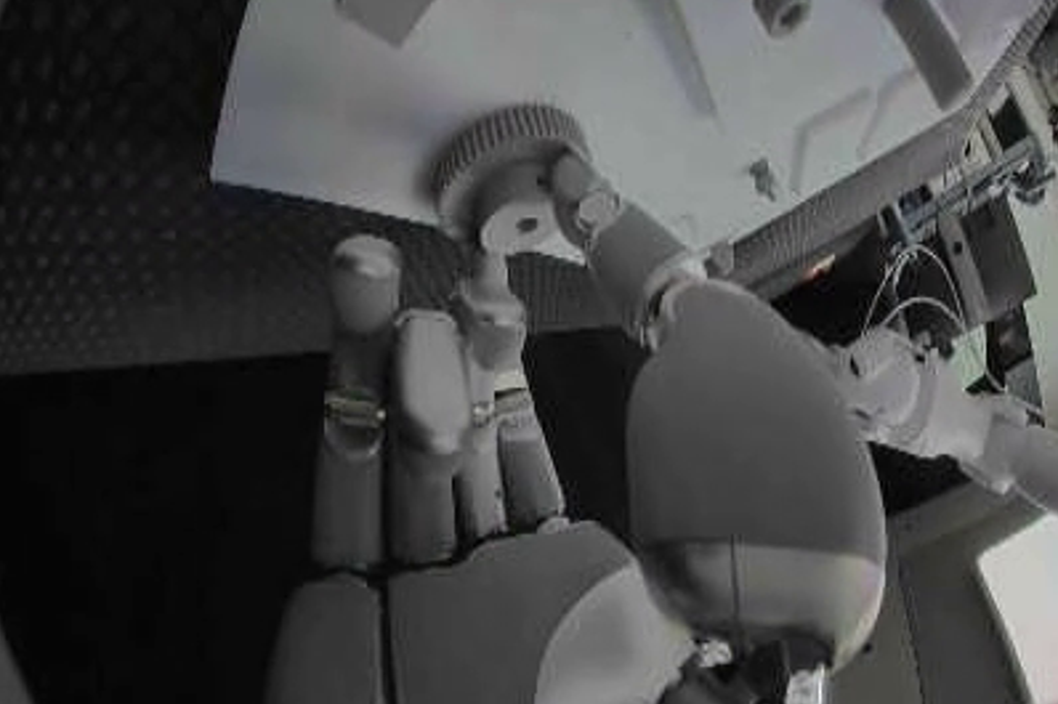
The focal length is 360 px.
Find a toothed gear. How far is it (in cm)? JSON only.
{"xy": [519, 134], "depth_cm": 9.9}
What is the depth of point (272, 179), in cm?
8.1
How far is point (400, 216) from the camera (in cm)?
12.5
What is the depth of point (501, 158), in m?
0.103
